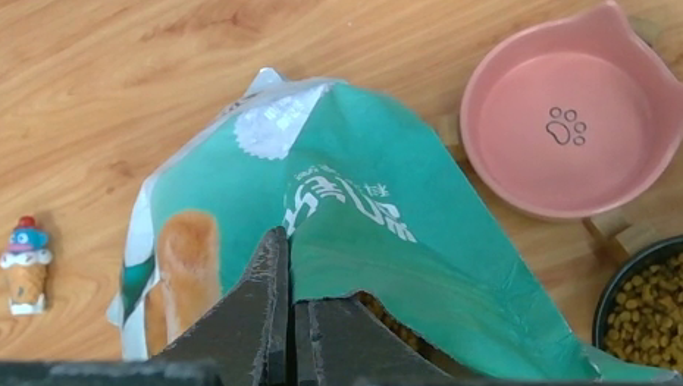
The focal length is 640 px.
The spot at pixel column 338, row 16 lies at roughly 51 cm from the camera.
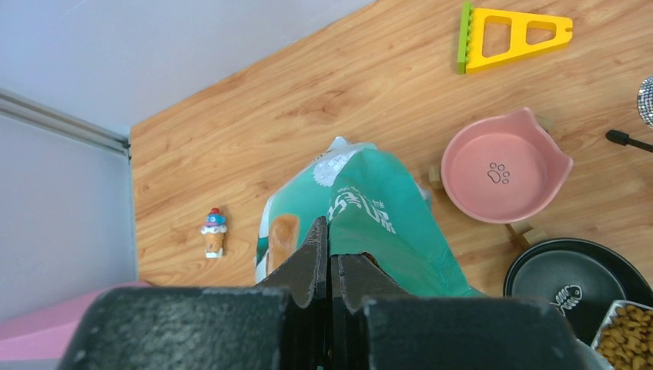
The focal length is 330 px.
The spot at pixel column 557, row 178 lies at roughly 35 cm from the camera.
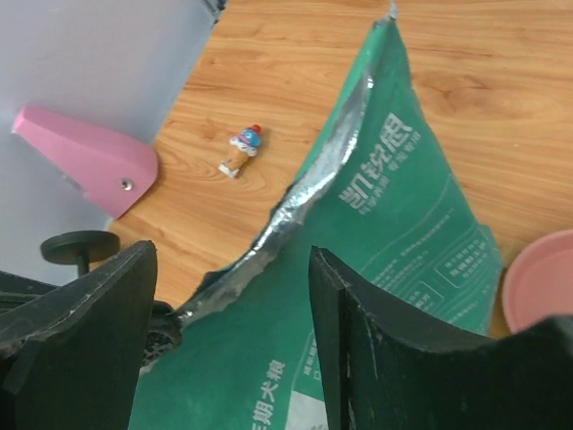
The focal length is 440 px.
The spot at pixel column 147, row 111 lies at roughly 75 cm from the camera.
